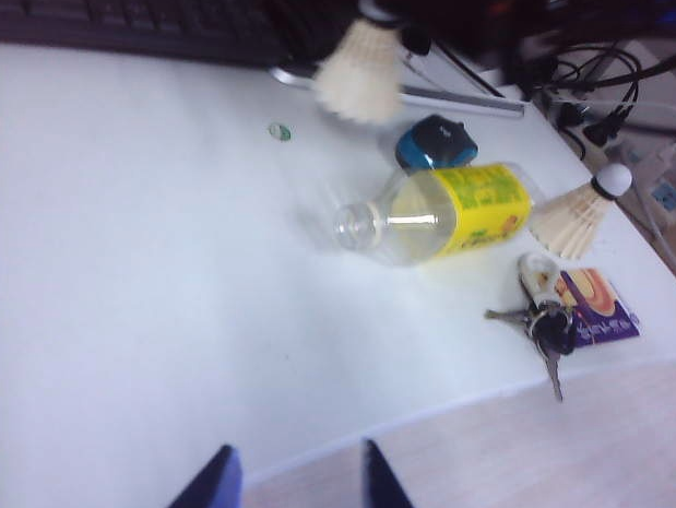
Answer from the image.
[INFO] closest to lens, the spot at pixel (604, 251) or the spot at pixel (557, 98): The spot at pixel (604, 251).
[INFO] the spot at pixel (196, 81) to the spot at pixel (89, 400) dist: 10.3 inches.
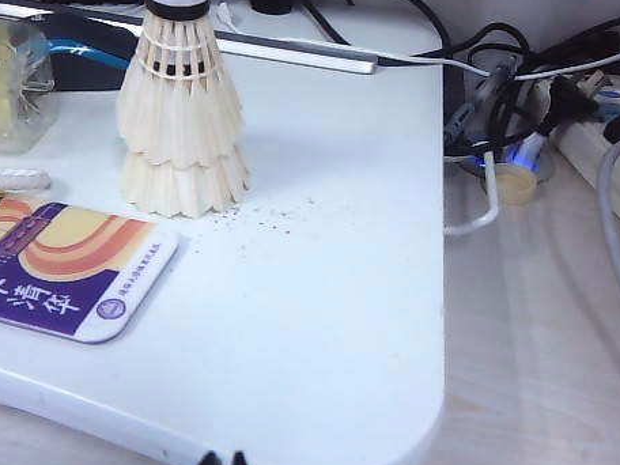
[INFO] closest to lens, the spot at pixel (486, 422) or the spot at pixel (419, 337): The spot at pixel (419, 337).
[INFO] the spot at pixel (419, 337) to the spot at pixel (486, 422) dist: 2.8 inches.
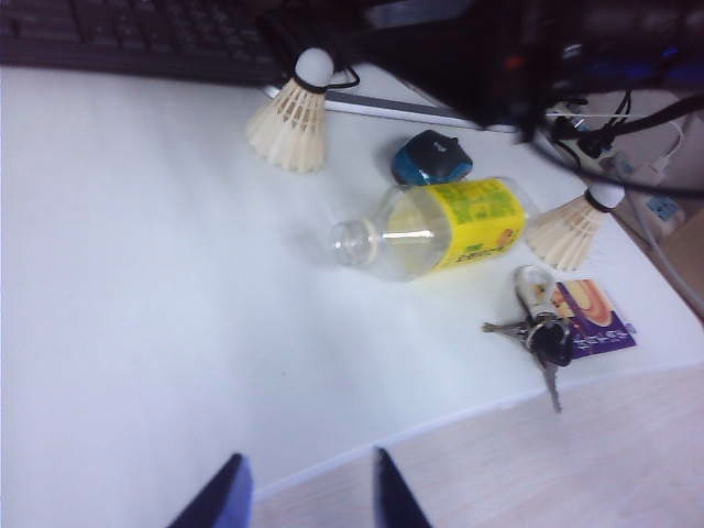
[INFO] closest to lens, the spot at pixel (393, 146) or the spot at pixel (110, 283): The spot at pixel (110, 283).
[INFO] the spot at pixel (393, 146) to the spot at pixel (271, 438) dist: 12.0 inches.
